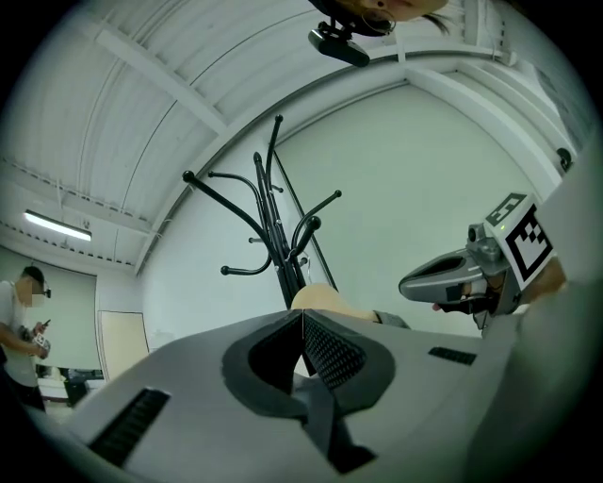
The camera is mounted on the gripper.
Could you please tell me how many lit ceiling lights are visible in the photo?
There is one lit ceiling light.
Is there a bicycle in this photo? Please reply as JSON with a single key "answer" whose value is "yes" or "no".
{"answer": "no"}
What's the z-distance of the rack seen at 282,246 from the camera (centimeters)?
29.7 centimetres.
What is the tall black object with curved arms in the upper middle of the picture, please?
A black coat rack
